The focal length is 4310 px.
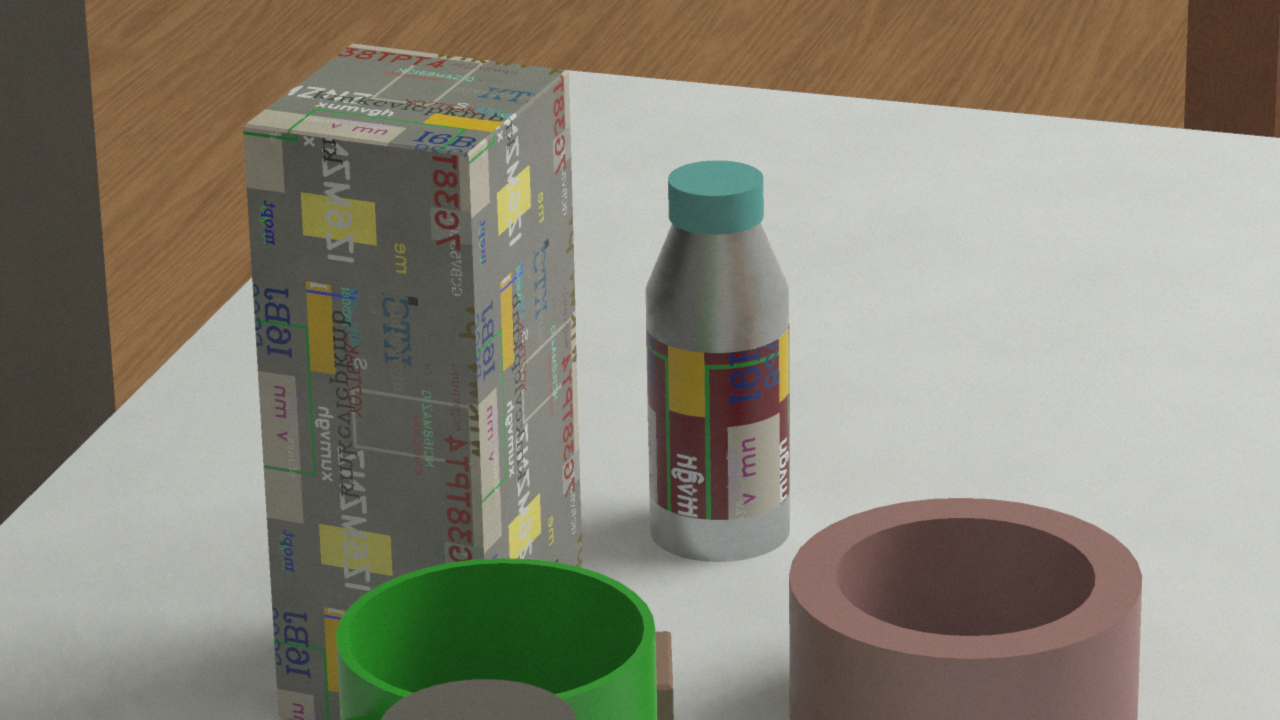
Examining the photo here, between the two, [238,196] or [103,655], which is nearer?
[103,655]

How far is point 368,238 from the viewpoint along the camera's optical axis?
47.69 inches

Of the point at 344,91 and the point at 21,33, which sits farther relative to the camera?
the point at 21,33

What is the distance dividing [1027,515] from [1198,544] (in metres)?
0.108

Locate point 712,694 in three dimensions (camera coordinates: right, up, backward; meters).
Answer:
(0.022, -0.101, -1.299)

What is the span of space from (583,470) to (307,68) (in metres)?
3.005

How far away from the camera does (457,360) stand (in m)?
1.216

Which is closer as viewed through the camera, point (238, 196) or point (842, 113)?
point (842, 113)

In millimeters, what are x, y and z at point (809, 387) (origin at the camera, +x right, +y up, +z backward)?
(59, -10, -1500)

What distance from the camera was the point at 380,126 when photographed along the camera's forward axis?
3.966 ft

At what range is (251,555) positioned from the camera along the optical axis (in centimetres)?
139.0

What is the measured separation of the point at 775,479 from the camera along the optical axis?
1377 mm

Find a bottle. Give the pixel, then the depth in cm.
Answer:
(718,371), 135.2 cm

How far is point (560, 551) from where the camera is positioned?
129.5 cm

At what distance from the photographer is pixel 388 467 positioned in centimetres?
124.0

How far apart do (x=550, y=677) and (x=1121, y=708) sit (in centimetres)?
17.0

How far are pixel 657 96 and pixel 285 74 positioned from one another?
266.6 centimetres

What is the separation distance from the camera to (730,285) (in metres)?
1.344
